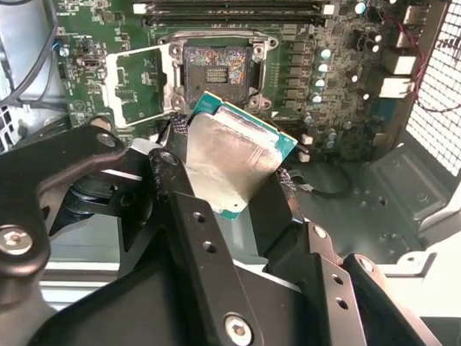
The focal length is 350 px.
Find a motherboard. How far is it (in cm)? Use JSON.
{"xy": [303, 50], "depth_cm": 29.3}
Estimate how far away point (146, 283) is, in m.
0.07
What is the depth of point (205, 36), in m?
0.29
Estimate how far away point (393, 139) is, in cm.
31.0
